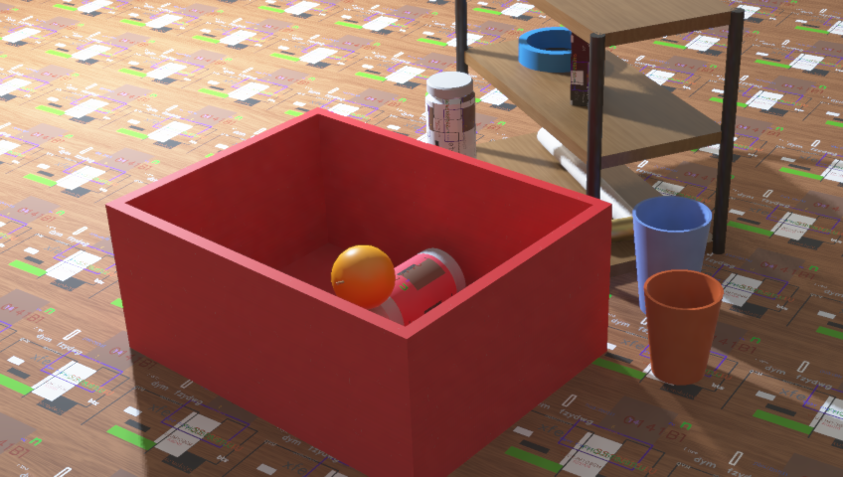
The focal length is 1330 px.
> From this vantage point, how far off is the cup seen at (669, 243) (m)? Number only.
1.35
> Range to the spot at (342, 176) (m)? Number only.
1.51
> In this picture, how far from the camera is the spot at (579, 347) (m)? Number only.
1.31
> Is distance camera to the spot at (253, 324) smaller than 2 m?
Yes
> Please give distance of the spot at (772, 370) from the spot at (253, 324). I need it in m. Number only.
0.52
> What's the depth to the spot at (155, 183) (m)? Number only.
1.35
